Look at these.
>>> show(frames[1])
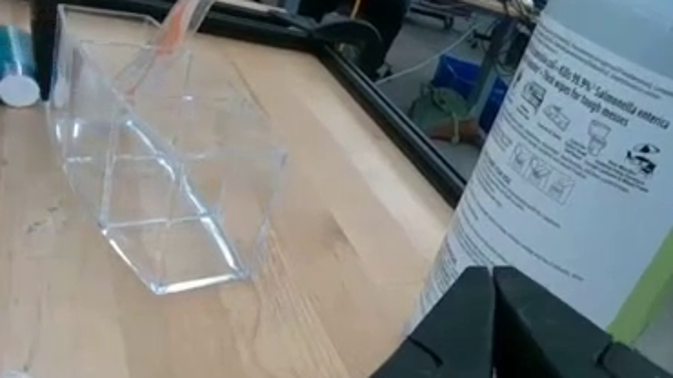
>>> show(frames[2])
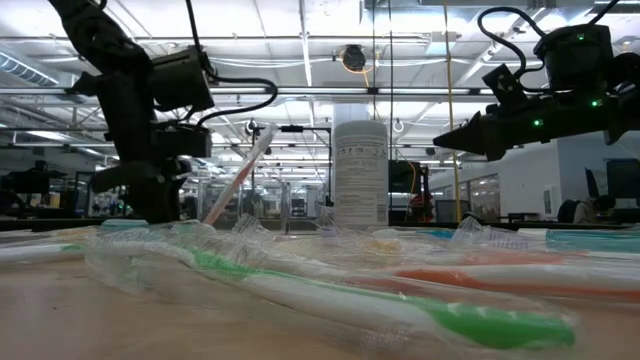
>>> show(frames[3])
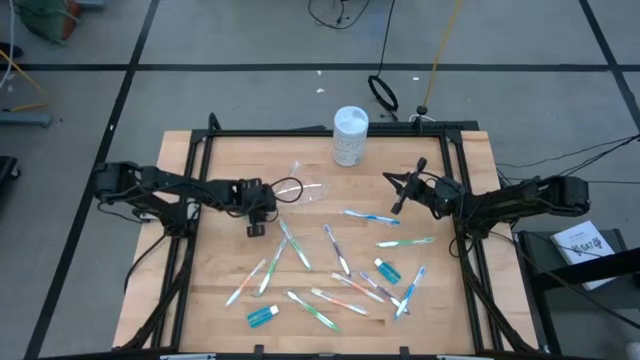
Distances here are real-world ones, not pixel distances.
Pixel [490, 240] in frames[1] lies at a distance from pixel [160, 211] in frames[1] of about 0.20 m.
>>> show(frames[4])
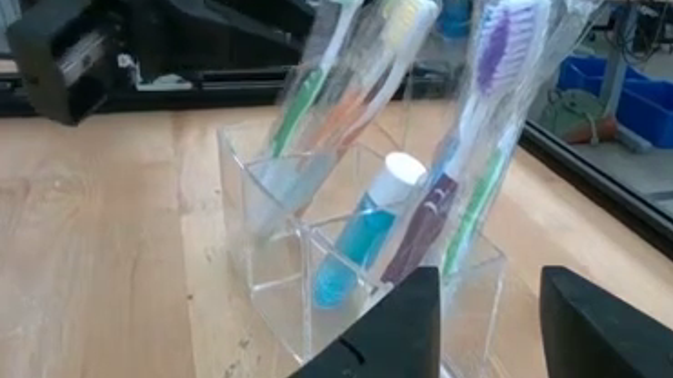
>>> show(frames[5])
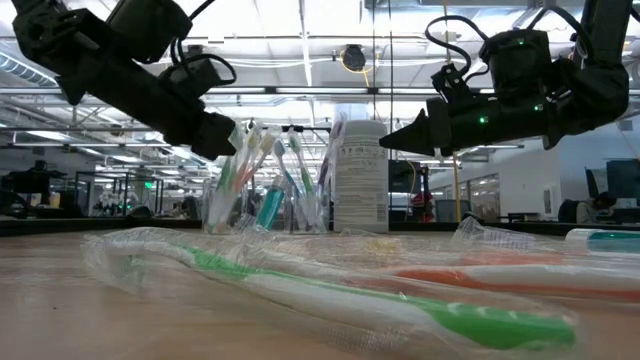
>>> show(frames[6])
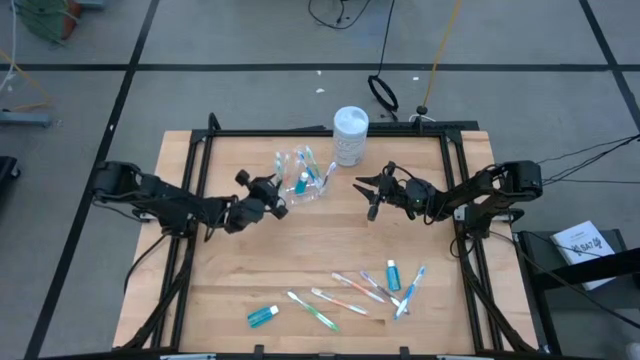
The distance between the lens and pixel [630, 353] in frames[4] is 0.07 m.
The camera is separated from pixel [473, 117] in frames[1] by 3.10 m.
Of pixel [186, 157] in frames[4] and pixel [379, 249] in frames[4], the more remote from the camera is pixel [186, 157] in frames[4].
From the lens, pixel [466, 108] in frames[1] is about 3.13 m away.
